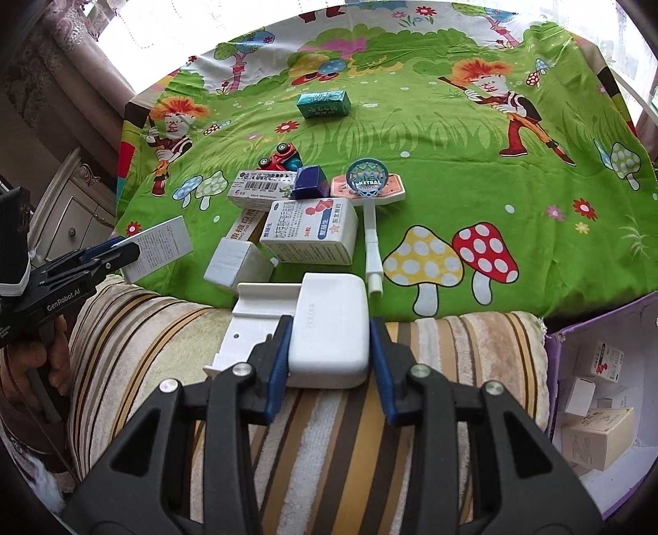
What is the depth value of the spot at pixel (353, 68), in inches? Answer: 15.2 in.
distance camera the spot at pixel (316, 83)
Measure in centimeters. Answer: 40.0 cm.
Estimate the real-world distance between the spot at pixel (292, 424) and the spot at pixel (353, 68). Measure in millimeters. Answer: 528 mm.
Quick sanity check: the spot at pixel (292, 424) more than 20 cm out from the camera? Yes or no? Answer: No.
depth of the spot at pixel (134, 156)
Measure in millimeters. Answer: 349 mm.
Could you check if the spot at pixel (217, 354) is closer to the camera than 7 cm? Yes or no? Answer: No.
